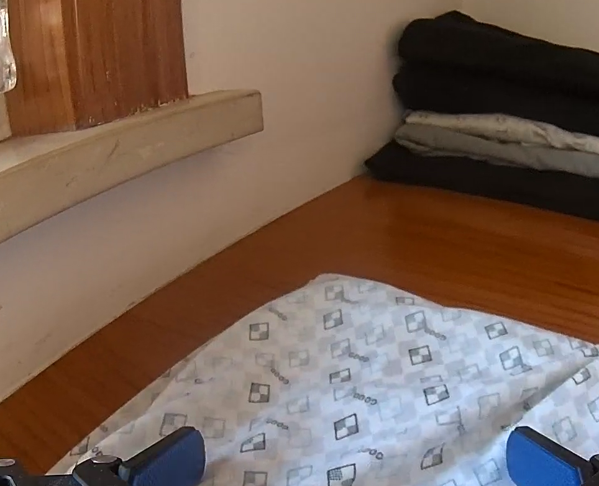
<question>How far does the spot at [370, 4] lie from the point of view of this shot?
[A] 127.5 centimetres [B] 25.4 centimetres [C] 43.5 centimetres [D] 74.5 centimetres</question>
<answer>C</answer>
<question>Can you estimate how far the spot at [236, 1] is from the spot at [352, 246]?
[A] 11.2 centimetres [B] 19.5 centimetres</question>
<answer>B</answer>
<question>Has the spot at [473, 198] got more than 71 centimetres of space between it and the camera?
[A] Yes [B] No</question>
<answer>B</answer>
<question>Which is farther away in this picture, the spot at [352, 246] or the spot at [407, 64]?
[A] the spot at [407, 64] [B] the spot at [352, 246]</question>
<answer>A</answer>
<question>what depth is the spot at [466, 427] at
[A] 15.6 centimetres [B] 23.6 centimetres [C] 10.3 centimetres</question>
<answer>A</answer>
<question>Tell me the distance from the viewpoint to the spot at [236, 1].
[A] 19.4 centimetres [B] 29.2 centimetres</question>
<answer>B</answer>
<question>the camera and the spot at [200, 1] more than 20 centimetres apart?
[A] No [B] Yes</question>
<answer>B</answer>
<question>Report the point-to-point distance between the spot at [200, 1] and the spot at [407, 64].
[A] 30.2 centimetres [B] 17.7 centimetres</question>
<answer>A</answer>
